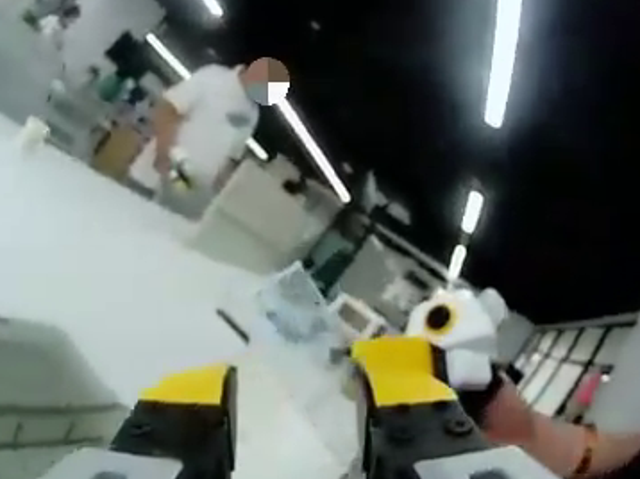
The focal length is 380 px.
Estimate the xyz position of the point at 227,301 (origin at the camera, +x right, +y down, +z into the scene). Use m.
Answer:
(-0.255, 0.175, 1.035)

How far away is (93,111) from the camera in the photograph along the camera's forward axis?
2.452 meters

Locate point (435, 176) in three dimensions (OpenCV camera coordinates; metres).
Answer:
(1.465, -0.779, 4.615)

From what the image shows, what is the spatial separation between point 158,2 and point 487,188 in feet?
16.868

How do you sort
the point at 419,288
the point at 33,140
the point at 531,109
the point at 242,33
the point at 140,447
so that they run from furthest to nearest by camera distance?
the point at 419,288
the point at 242,33
the point at 531,109
the point at 33,140
the point at 140,447

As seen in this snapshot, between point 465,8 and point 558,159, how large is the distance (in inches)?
65.31

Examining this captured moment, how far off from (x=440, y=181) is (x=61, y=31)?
5.184 m

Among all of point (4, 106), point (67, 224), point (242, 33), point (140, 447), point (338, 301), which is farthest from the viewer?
point (242, 33)

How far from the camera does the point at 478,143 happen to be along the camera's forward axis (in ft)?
11.717

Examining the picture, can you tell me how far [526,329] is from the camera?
622.5 centimetres

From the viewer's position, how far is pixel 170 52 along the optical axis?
15.452 feet

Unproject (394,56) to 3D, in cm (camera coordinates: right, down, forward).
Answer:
(71.6, -168.3, 320.2)

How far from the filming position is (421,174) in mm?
4788

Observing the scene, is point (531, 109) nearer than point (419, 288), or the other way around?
point (531, 109)

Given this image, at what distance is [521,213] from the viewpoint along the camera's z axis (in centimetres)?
411.0

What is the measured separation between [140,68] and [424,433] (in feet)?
13.879

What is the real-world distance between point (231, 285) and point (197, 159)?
743 millimetres

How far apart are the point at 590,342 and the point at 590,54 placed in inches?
171.47

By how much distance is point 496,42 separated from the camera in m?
1.798

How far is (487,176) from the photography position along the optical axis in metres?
3.954

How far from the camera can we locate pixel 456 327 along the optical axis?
0.883 feet

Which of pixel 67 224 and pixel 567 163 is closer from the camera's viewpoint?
pixel 67 224

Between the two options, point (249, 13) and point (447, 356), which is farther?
point (249, 13)
